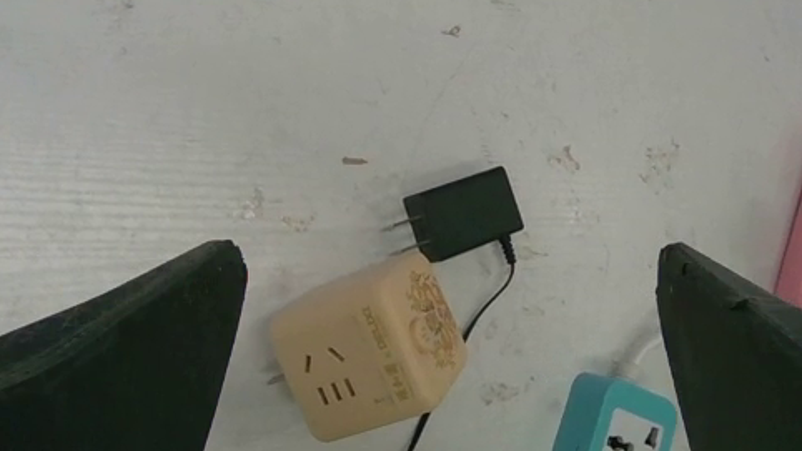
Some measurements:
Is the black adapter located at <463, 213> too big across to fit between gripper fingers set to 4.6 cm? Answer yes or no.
no

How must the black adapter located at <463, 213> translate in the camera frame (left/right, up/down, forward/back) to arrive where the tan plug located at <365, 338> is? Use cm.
3.7 cm to the left; 4.4 cm down; 7.6 cm back

